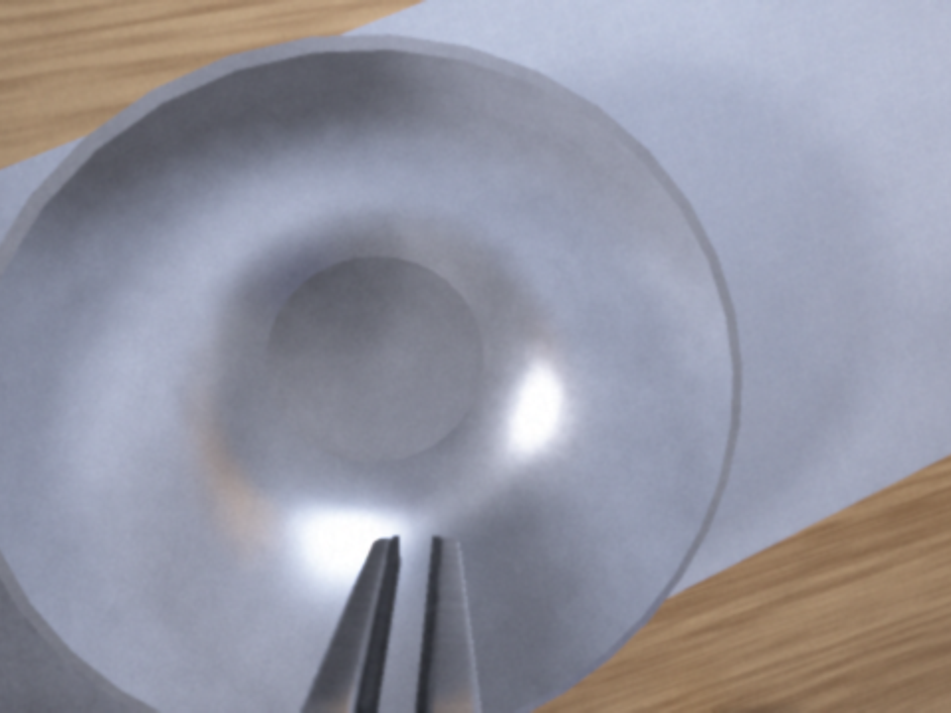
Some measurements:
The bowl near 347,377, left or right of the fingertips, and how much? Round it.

4 cm to the left

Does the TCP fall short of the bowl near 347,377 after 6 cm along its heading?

Yes

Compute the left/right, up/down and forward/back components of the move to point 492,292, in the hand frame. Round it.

2 cm to the right; 0 cm up; 14 cm forward

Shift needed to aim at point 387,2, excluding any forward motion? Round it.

2 cm to the left; 9 cm up

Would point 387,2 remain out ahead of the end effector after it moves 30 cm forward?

No

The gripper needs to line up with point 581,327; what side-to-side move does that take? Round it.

5 cm to the right

